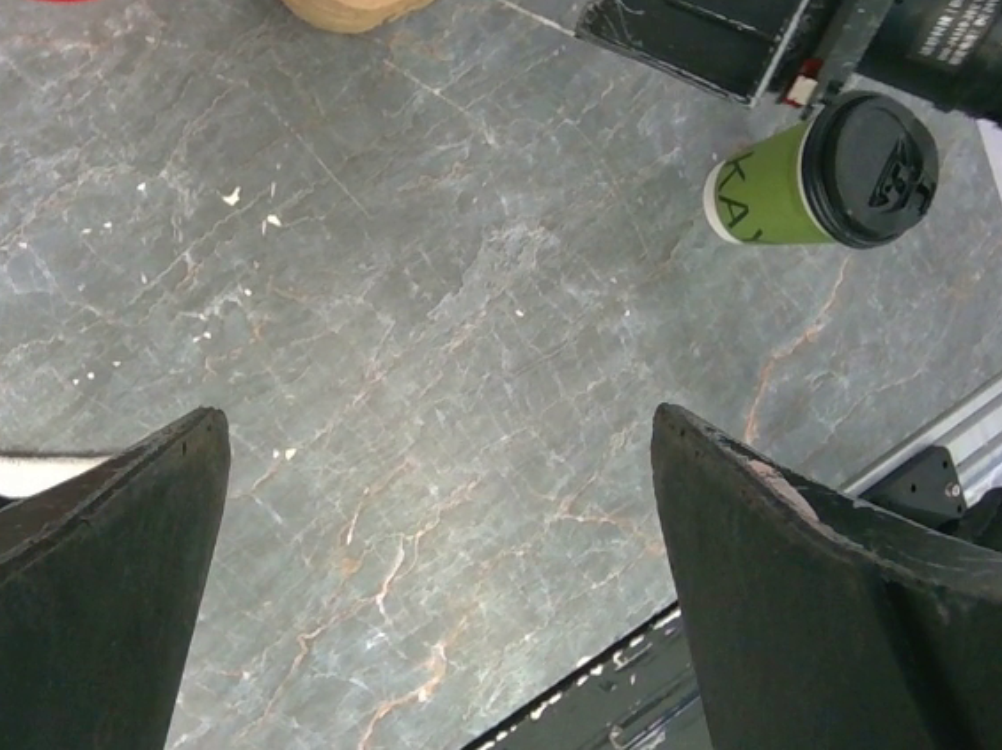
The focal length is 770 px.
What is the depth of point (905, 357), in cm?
60.4
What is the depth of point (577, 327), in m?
0.49
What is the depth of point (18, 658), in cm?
7.5
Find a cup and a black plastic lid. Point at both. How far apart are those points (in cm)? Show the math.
Cup: pixel (829, 183), depth ≈ 42.6 cm
Black plastic lid: pixel (869, 164), depth ≈ 42.9 cm
Gap in the image plane ≈ 2.8 cm
Depth gap = 42.9 − 42.6 = 0.3 cm
Straight-line distance = √(gap in the image plane² + depth gap²) = √(2.8² + 0.3²) = 2.8 cm
